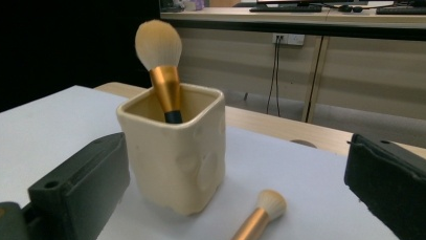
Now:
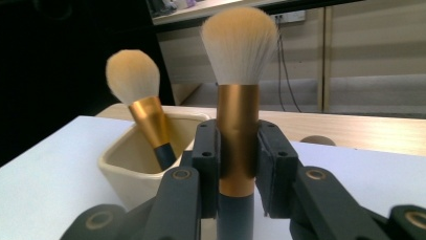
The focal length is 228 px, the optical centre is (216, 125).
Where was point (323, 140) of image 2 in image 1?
[308, 144]
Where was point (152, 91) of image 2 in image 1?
[174, 62]
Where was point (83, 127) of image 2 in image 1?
[79, 95]
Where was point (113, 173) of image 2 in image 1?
[131, 121]
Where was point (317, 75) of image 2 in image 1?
[305, 99]
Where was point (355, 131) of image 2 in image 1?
[335, 142]
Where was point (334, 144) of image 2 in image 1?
[316, 147]
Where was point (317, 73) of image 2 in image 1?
[305, 97]
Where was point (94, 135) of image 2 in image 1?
[90, 104]
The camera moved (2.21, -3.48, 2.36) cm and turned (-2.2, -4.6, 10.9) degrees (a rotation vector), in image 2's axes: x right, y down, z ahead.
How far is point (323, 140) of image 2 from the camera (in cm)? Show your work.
Same point in image 1: (308, 144)
Lens distortion: small
Corrected for the turn = (308, 144) rotated by (2.2, 4.6, -10.9) degrees = (331, 116)
Shift in y = 116 - 140 = -24 px
Pixels from centre = 116 - 125 = -9 px
Depth = (focal length * move down - pixels from centre * move ahead) / shift = (228 * (-3.48) - (-9) * 2.36) / (-24) = (-793.44 - (-21.24)) / (-24) = -772.2 / (-24) = 32.2 cm
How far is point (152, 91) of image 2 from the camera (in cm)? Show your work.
Same point in image 1: (174, 62)
Lens distortion: small
Corrected for the turn = (174, 62) rotated by (2.2, 4.6, -10.9) degrees = (180, 61)
Shift in y = 61 - 91 = -30 px
Pixels from centre = 61 - 125 = -64 px
Depth = (focal length * move down - pixels from centre * move ahead) / shift = (228 * (-3.48) - (-64) * 2.36) / (-30) = (-793.44 - (-151.04)) / (-30) = -642.4 / (-30) = 21.4 cm
